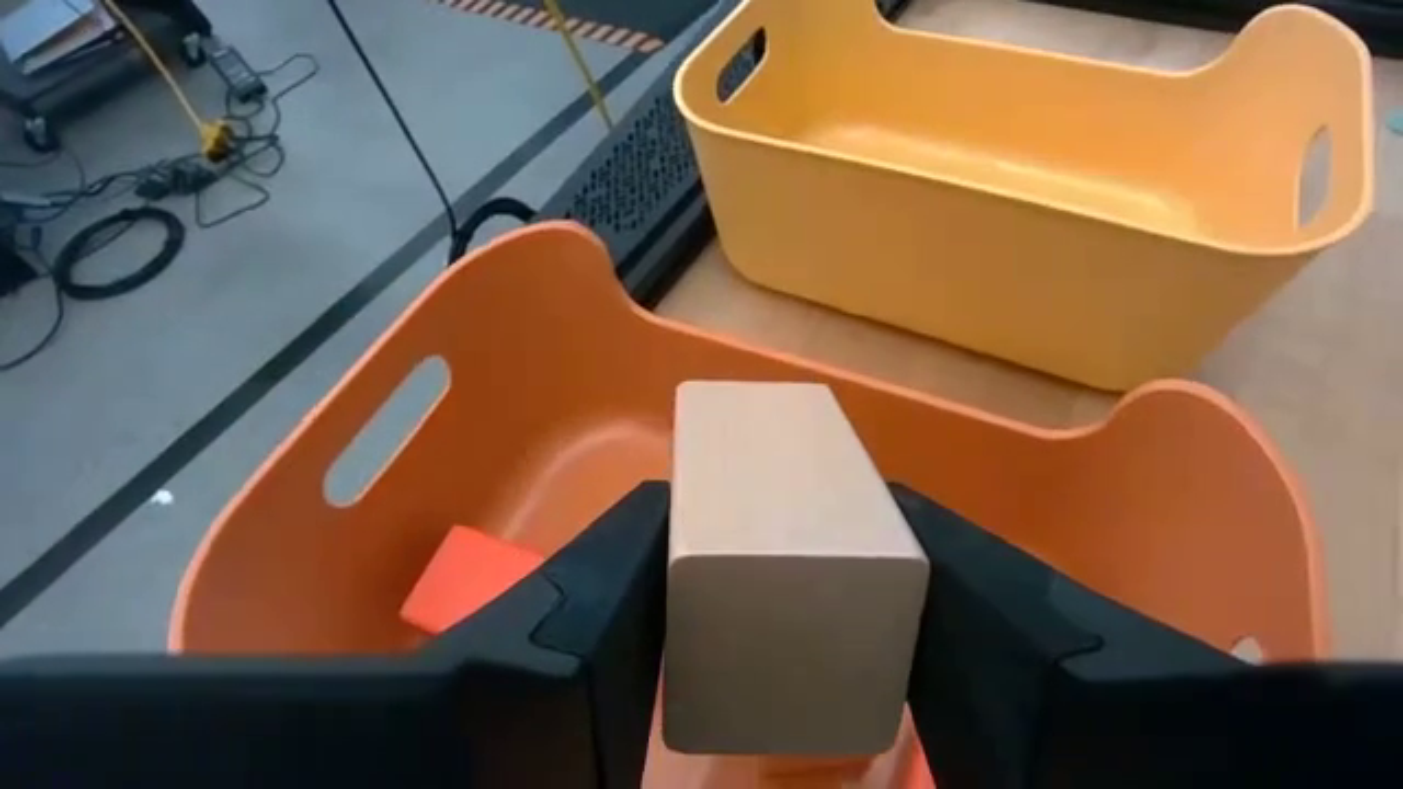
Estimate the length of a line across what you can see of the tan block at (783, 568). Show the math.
Real size ≈ 2.9 cm
Endpoints: (668, 564), (925, 575)
Size in pixels = √((925 - 668)² + (575 - 564)²) = 257 px
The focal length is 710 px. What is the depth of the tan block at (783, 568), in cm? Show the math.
Depth = focal length · real size / size in pixels = 710 · 2.9 / 257 = 8.0 cm
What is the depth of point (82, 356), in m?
1.504
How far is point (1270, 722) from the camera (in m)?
0.039
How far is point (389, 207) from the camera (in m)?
1.726
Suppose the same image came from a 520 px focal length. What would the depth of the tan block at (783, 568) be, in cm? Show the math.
Depth = focal length · real size / size in pixels = 520 · 2.9 / 257 = 5.9 cm
